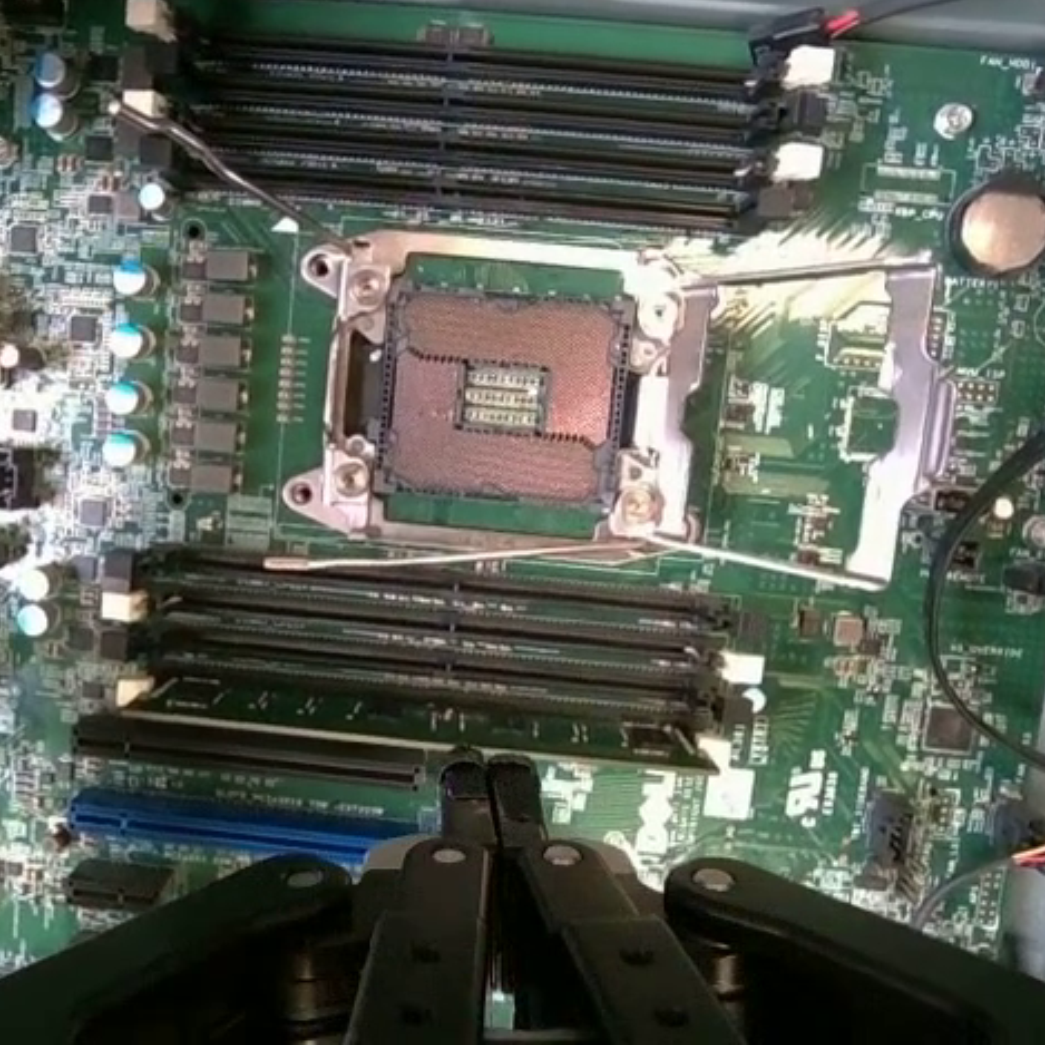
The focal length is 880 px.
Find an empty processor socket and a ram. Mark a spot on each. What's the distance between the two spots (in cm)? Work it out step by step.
Empty processor socket: at (493, 399), depth ~ 21.5 cm
Ram: at (417, 707), depth ~ 21.5 cm
Difference in the image plane ~ 7.7 cm
Depth difference = 21.5 - 21.5 = 0.0 cm
Distance = sqrt(difference in the image plane**2 + depth difference**2) = sqrt(7.7**2 + 0.0**2) = 7.7 cm
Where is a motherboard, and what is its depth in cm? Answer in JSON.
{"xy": [801, 399], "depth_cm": 21.2}
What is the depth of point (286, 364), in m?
0.217
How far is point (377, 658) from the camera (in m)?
0.221
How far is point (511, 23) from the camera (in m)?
0.205
